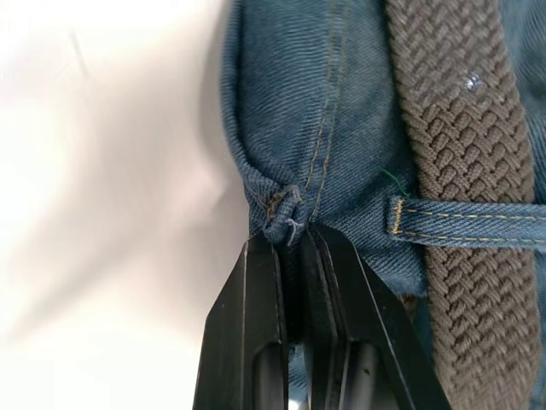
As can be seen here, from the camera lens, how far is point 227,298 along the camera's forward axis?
2.60 inches

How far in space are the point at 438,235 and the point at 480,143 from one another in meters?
0.030

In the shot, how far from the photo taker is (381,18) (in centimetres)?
9.9

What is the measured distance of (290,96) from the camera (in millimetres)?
90

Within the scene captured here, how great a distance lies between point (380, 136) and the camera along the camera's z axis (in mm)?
101

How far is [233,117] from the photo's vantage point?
0.093 metres

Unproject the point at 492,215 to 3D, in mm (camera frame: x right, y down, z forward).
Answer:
(63, 4, 94)

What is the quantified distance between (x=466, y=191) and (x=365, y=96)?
0.132ft

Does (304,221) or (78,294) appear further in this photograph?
(78,294)

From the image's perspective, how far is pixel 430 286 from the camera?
0.098 metres

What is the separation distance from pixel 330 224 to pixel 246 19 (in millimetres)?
61

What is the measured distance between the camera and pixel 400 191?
100 millimetres

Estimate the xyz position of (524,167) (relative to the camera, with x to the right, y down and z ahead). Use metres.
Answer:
(0.073, -0.010, 0.095)

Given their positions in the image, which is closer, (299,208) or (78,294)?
(299,208)

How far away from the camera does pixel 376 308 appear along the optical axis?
62mm

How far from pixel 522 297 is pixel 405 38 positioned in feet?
0.268
